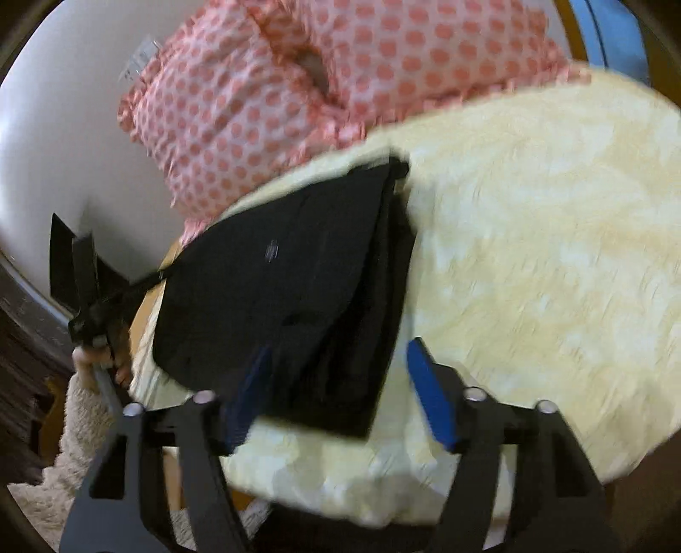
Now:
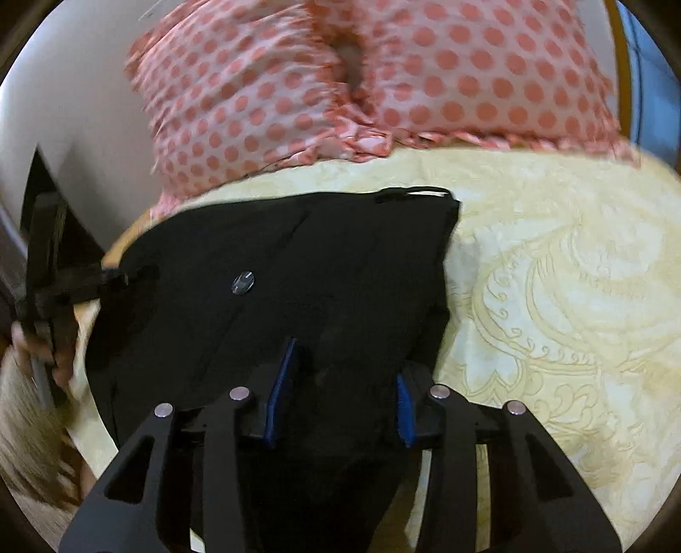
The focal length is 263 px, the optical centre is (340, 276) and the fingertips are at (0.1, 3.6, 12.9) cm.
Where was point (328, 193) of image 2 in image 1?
[322, 182]
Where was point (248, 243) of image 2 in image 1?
[262, 238]
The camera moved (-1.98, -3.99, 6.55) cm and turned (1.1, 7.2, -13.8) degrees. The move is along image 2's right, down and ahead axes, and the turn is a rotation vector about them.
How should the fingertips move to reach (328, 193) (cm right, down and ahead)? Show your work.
In image 1: (322, 182)
Lens distortion: small
With the camera's turn undone = (322, 182) rotated by (-1.1, -7.2, 13.8) degrees = (312, 181)
Shift in x = 312 − 328 = -16 px
Pixels from centre = 312 − 340 = -28 px
Depth = (focal length × move right − pixels from centre × move ahead) ÷ shift = (263 × (-1.98) − (-28) × 6.55) ÷ (-16) = (-520.74 − (-183.4)) ÷ (-16) = -337.34 ÷ (-16) = 21.1 cm
Right of the camera ≈ -1.0 cm
Down from the camera ≈ -6.9 cm
Offset = (right, down, depth) − fingertips = (-1.0, -6.9, 21.1) − (0.1, 3.6, 12.9) = (-1.1, -10.5, 8.2) cm
Between the fingers? no
